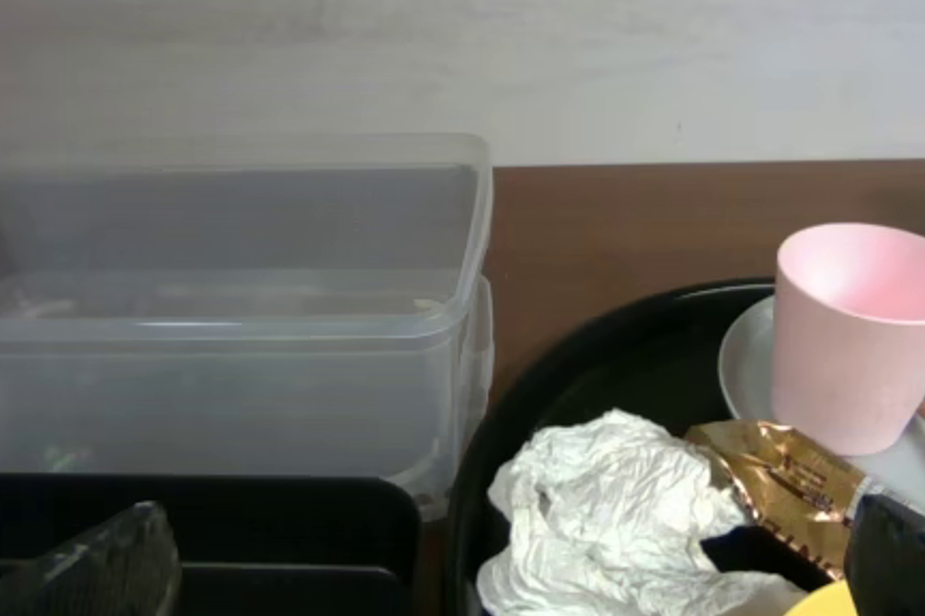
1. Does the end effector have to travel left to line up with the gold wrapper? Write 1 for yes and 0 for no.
0
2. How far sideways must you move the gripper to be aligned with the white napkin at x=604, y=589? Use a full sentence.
Laterally, the white napkin at x=604, y=589 lies away from the gripper tips by 3.1 cm right.
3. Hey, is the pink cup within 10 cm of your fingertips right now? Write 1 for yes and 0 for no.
0
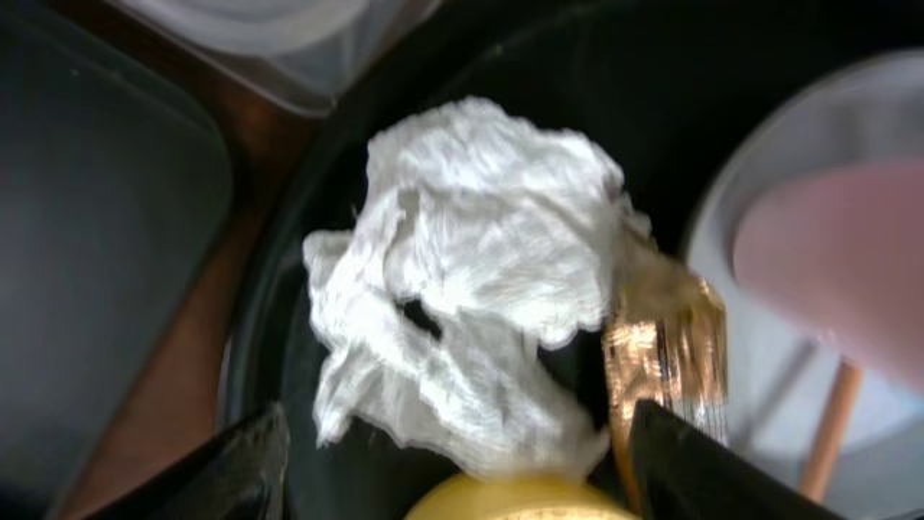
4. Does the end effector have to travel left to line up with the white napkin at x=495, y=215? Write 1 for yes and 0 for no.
0
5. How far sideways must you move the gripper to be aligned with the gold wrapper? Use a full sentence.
Laterally, the gold wrapper lies away from the gripper tips by 6.7 cm right.
